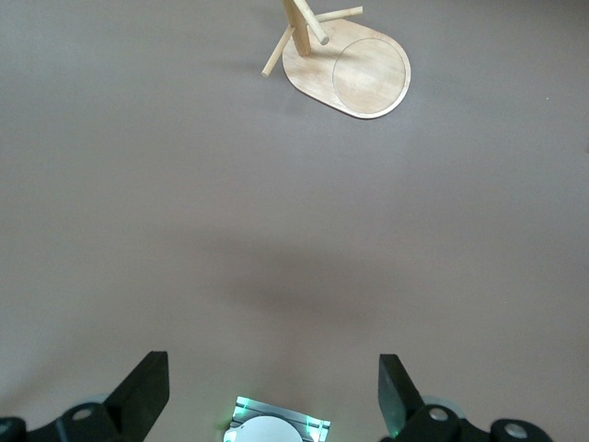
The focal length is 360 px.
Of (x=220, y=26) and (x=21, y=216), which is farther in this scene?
(x=21, y=216)

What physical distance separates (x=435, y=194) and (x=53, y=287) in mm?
766

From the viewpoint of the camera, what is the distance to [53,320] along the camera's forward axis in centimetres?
73.7

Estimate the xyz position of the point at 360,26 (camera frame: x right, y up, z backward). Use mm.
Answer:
(101, 320, -571)

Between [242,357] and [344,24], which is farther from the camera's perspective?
[242,357]

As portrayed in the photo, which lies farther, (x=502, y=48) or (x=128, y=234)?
(x=128, y=234)

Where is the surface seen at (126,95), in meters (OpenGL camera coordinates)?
(-0.307, 0.233, -0.636)

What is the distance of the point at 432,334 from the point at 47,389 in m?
0.82

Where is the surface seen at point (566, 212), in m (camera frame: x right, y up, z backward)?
(0.455, 0.022, -0.598)

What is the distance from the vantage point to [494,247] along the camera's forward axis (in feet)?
2.04

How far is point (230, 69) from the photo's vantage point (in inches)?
24.04

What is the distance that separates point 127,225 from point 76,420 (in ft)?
2.10

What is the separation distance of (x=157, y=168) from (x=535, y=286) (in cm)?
71.1

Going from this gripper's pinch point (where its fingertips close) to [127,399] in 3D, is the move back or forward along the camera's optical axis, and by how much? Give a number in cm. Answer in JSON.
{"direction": "back", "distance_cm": 5.0}

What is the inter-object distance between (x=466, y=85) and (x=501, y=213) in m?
0.22

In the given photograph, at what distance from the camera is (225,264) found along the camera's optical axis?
676mm

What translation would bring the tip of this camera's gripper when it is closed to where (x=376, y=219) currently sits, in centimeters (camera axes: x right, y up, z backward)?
(15.1, 7.2, -46.8)

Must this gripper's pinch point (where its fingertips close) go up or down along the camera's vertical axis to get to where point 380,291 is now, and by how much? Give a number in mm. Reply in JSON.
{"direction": "down", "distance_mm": 60}

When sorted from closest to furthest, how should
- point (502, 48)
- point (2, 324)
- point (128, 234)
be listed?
point (502, 48), point (128, 234), point (2, 324)

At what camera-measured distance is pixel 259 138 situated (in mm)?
627

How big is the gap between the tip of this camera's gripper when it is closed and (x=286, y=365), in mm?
579

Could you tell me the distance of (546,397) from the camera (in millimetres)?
661

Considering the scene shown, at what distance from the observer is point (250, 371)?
2.337 ft

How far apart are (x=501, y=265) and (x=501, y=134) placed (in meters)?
0.23

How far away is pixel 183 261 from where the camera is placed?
0.68 m

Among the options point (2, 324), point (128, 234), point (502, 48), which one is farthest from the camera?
point (2, 324)

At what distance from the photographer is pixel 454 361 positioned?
666 mm
